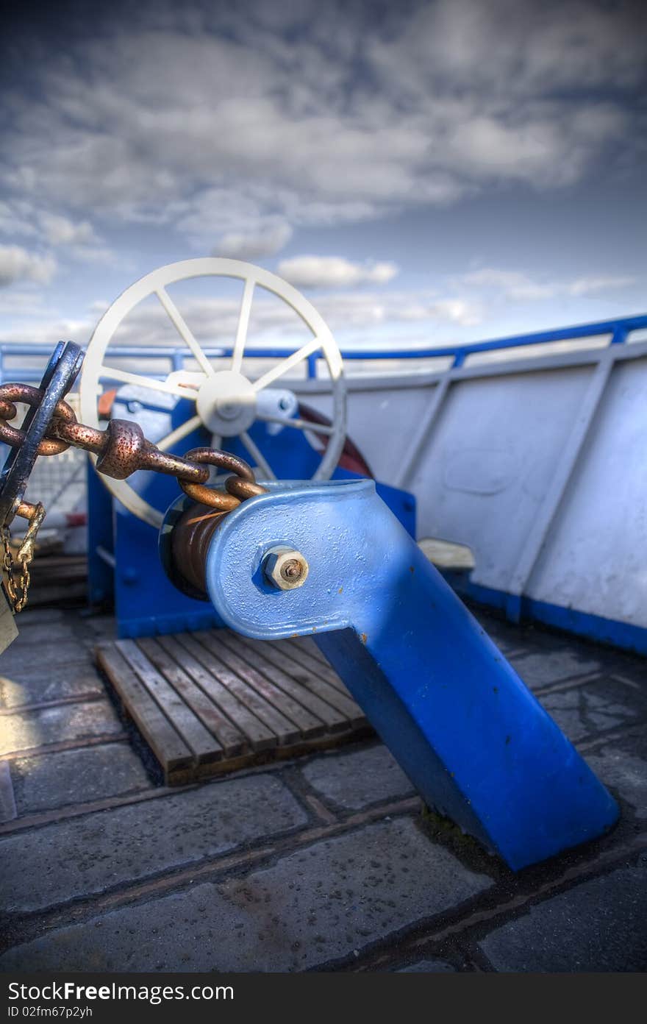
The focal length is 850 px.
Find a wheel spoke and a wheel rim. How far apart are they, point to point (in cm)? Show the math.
Wheel spoke: pixel (242, 326), depth ≈ 263.9 cm
Wheel rim: pixel (215, 382), depth ≈ 265.0 cm
Difference across the image ≈ 19.3 cm
Depth difference = 265.0 − 263.9 = 1.1 cm
Distance = √(difference across the image² + depth difference²) = √(19.3² + 1.1²) = 19.3 cm
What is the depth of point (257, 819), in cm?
179.6
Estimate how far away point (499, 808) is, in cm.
158.4
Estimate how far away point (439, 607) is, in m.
1.511
